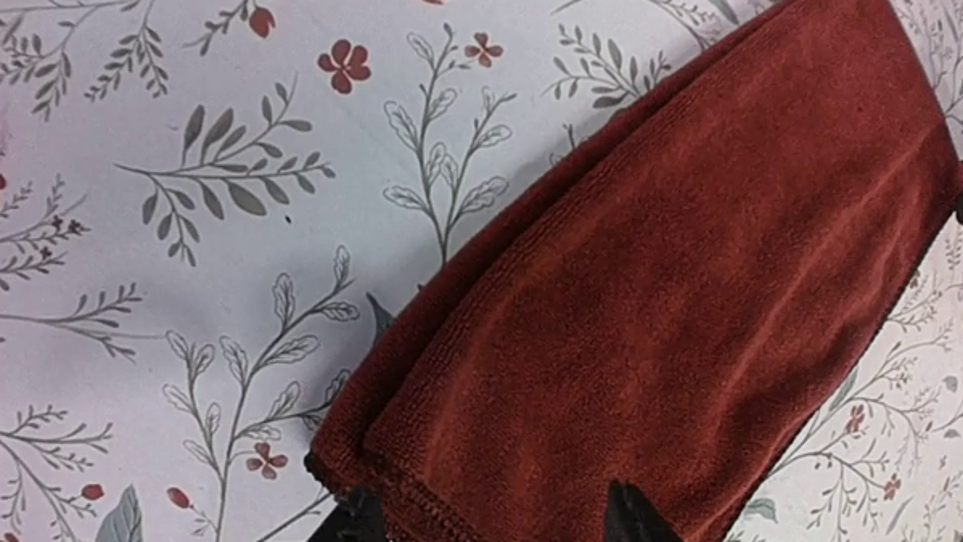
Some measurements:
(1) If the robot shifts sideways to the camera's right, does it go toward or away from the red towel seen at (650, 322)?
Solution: toward
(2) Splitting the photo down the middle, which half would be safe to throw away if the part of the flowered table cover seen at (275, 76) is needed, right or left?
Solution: right
